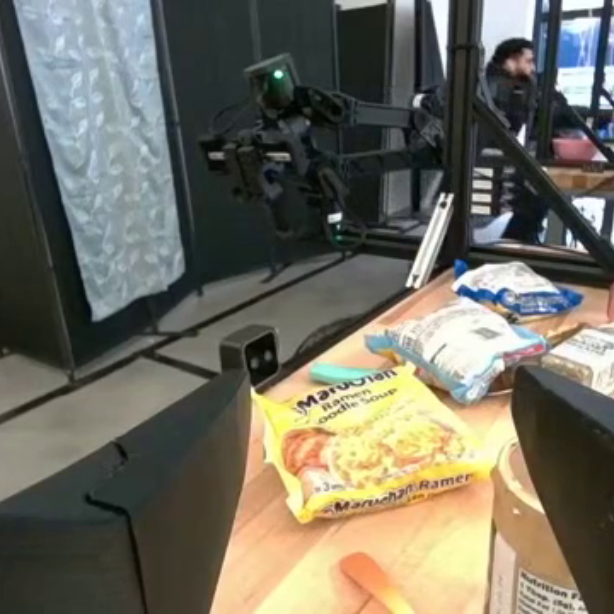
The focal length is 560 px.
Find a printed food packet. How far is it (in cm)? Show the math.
Position in the image: (372, 449)
Opposite edges: (272, 462), (463, 423)
Size in the image = √((463 - 272)² + (462 - 423)²) = 195 px
True size ≈ 13.1 cm
Depth = focal length × true size / size in the image = 560 × 13.1 / 195 = 37.6 cm
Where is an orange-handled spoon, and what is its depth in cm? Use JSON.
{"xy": [362, 568], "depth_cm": 30.3}
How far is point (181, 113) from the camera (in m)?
2.845
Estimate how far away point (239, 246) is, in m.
3.410
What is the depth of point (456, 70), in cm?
72.1
